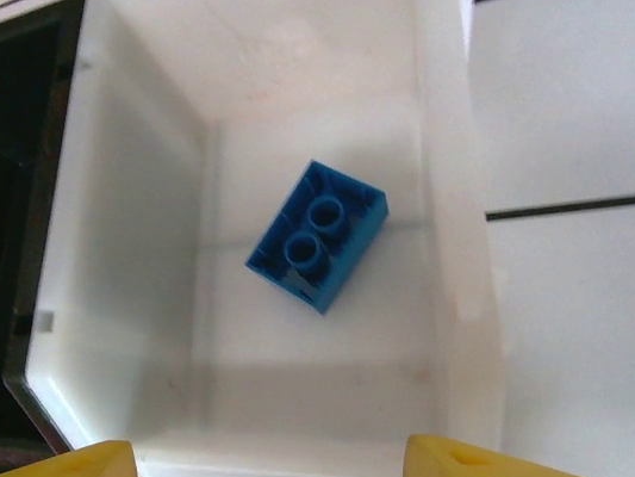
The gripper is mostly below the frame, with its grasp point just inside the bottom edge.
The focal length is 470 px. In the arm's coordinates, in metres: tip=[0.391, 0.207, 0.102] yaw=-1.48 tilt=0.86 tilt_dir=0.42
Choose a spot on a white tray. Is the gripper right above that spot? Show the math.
White tray: at (263, 407)
Spot straight below the gripper: (324, 460)
Offset right in the image ≈ -0.032 m
Offset up in the image ≈ 0.020 m
Image right, in the arm's axes = (cos(yaw), sin(yaw)) = (cos(-1.48), sin(-1.48)) = (0.091, -0.996)
Image up, in the arm's axes = (-sin(yaw), cos(yaw)) = (0.996, 0.091)
Move = offset right * image right + offset up * image up = -0.032 * (0.091, -0.996) + 0.020 * (0.996, 0.091) = (0.017, 0.034) m
Target = tip + move = (0.391, 0.207) + (0.017, 0.034) = (0.408, 0.241) m
Length of the move = sqrt(0.017^2 + 0.034^2) = 0.038 m
Lined up (within 0.02 m)? 0.038 >= 0.02, so no
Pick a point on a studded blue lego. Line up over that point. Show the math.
Studded blue lego: at (330, 220)
Spot straight below the gripper: (324, 460)
Offset right in the image ≈ 0.002 m
Offset up in the image ≈ 0.087 m
Image right, in the arm's axes = (cos(yaw), sin(yaw)) = (cos(-1.48), sin(-1.48)) = (0.091, -0.996)
Image up, in the arm's axes = (-sin(yaw), cos(yaw)) = (0.996, 0.091)
Move = offset right * image right + offset up * image up = 0.002 * (0.091, -0.996) + 0.087 * (0.996, 0.091) = (0.087, 0.006) m
Target = tip + move = (0.391, 0.207) + (0.087, 0.006) = (0.478, 0.213) m
Length of the move = sqrt(0.087^2 + 0.006^2) = 0.087 m
Lined up before moving (within 0.02 m)? 0.087 >= 0.02, so no
